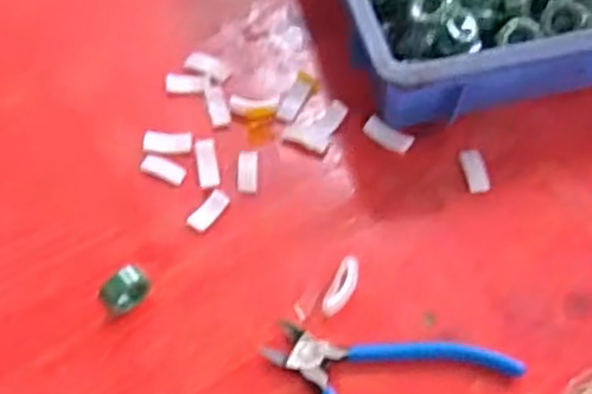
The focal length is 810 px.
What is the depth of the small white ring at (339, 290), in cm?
50.4
